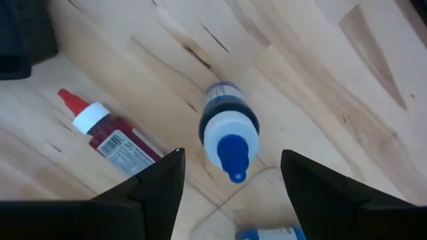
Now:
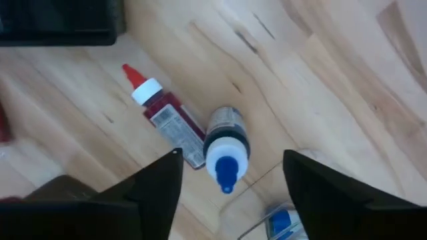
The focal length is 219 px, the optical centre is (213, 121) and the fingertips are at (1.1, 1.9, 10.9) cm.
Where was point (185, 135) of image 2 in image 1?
[140, 162]
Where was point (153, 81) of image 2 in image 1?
[98, 106]
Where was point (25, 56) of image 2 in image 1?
out of view
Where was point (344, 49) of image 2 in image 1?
[306, 59]
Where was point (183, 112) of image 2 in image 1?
[135, 137]
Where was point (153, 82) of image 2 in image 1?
[97, 106]
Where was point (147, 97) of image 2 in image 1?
[91, 124]
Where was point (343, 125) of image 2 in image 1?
[312, 139]
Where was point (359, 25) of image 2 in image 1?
[321, 33]
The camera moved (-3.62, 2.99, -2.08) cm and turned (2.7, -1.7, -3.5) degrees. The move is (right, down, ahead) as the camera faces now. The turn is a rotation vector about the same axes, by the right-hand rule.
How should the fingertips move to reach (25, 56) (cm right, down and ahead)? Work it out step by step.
Match in image 1: out of view, so can't triangulate
Estimated depth ≈ 22.4 cm
Right of the camera ≈ -19.5 cm
Down from the camera ≈ -6.7 cm
From the fingertips = (right, down, depth) - fingertips = (-19.5, -6.7, 22.4) - (1.1, 1.9, 10.9) = (-20.6, -8.6, 11.5) cm
If I closed now, would that point be between the fingertips? no
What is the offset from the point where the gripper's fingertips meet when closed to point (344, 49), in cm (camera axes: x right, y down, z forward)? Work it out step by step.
Match in image 1: (306, 59)
Lens distortion: small
Without the rotation = (306, 59) rotated by (-2.7, 1.7, 3.5) degrees = (316, 75)
Disparity in x = 316 - 344 = -28 px
Pixels from centre = 316 - 213 = 103 px
Depth = (focal length · move right - pixels from centre · move ahead) / disparity = (219 · (-3.62) - 103 · (-2.08)) / (-28) = (-792.78 - (-214.24)) / (-28) = -578.54 / (-28) = 20.7 cm
Right of the camera ≈ 12.6 cm
Down from the camera ≈ -6.9 cm
From the fingertips = (right, down, depth) - fingertips = (12.6, -6.9, 20.7) - (1.1, 1.9, 10.9) = (11.5, -8.8, 9.8) cm
If I closed now, would that point be between the fingertips? no
